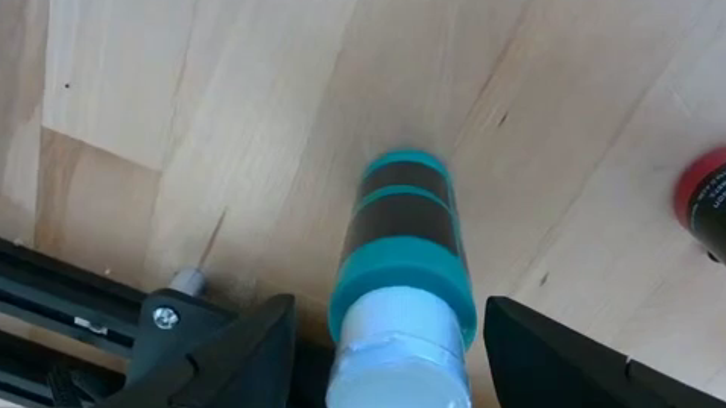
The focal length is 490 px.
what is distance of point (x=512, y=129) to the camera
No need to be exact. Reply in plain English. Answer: 17 cm or so.
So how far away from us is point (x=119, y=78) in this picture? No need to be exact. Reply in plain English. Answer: Its depth is about 17 cm.
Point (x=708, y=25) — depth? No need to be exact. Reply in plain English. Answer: Depth: 15 cm.
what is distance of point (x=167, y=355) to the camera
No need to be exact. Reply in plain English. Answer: Approximately 19 cm.
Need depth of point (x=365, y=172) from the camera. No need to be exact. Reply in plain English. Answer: 17 cm, roughly.
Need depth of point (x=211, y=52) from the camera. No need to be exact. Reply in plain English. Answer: 16 cm, roughly.
